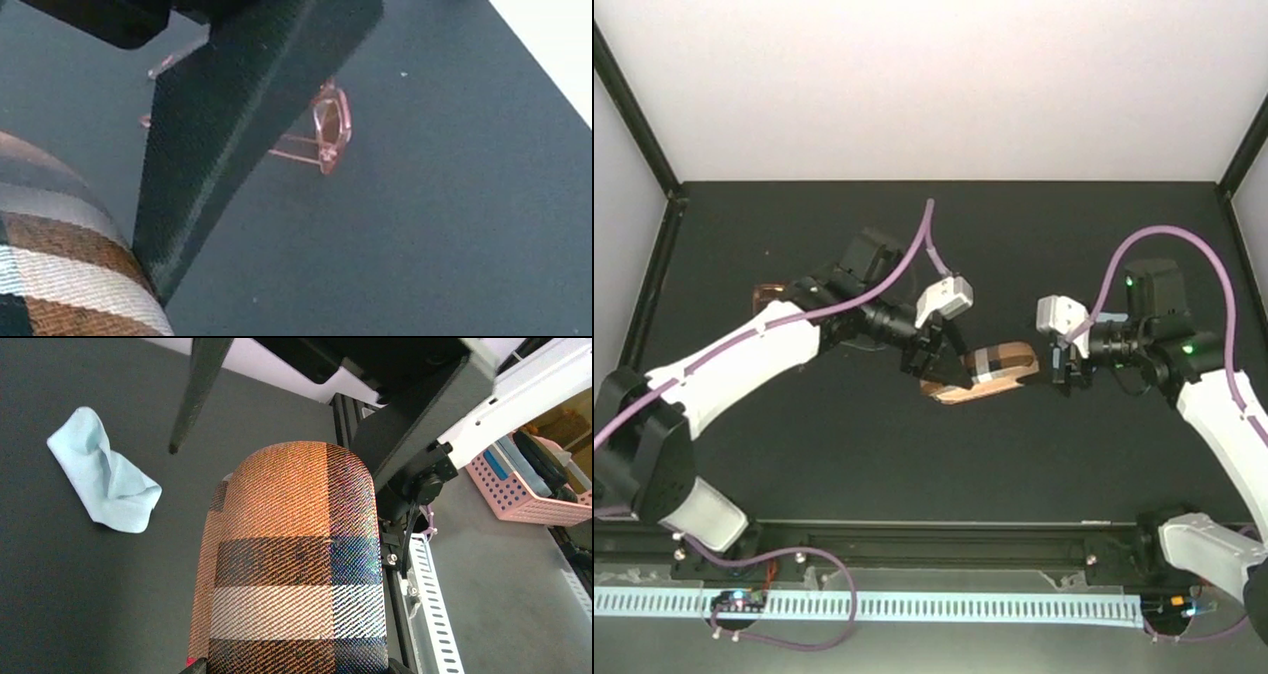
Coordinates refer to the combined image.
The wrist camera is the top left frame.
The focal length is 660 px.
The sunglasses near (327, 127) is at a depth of 53 centimeters.
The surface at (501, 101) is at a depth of 69 centimeters.
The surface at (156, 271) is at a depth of 15 centimeters.
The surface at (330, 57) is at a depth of 15 centimeters.
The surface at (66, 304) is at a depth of 11 centimeters.
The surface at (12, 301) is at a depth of 10 centimeters.
